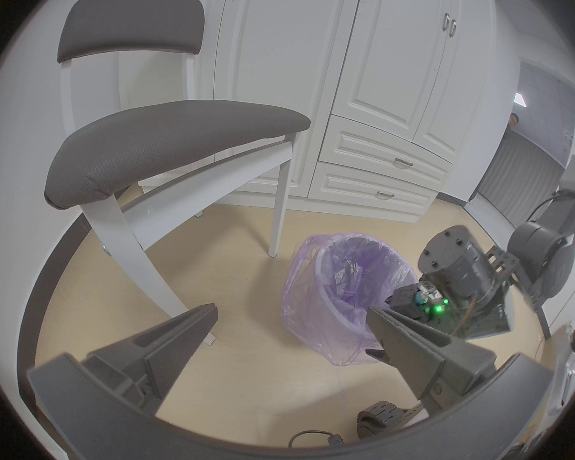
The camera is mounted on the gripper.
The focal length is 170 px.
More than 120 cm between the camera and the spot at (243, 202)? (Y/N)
N
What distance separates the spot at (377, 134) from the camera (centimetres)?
53.1 cm
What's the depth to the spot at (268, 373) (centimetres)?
31.2 cm
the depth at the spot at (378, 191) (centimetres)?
72.6 cm
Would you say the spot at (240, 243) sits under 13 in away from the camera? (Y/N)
N
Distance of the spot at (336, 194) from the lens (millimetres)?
730 mm
